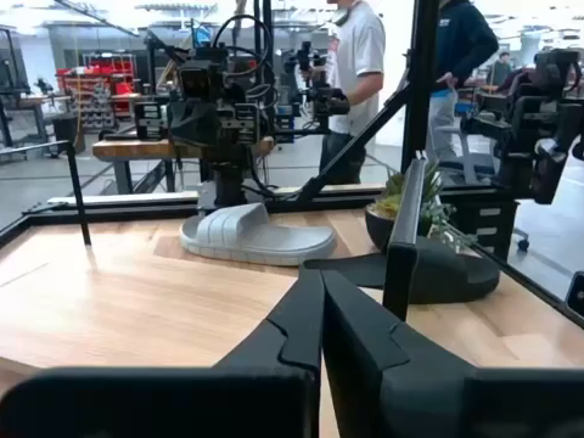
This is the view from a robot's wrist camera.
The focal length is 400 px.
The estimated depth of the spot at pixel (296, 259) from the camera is 52 centimeters.
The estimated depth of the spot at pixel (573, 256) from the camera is 254 centimeters.
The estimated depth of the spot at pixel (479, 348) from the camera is 38 centimeters.
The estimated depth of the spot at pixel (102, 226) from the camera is 70 centimeters.
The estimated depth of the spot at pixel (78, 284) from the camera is 41 centimeters.
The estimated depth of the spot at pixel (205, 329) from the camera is 34 centimeters.
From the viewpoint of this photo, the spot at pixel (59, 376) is 3 centimeters away.
